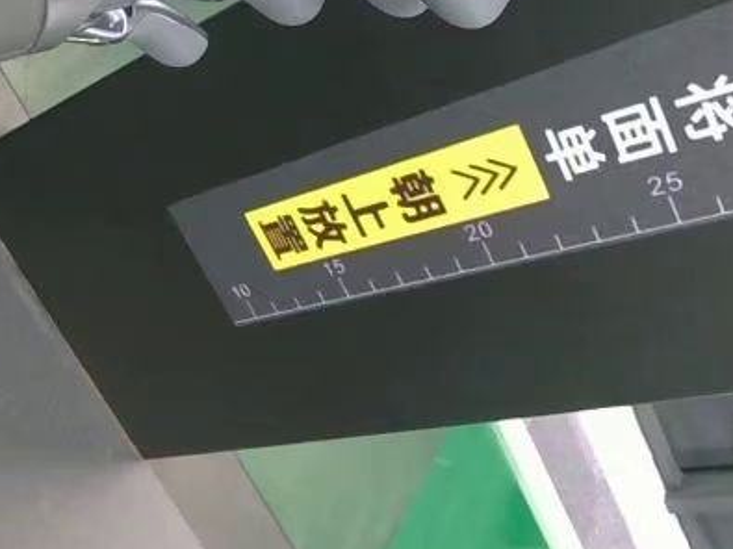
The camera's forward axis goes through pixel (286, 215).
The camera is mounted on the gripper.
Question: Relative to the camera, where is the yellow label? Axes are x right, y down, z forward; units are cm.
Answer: [4.3, -0.8, 18.6]

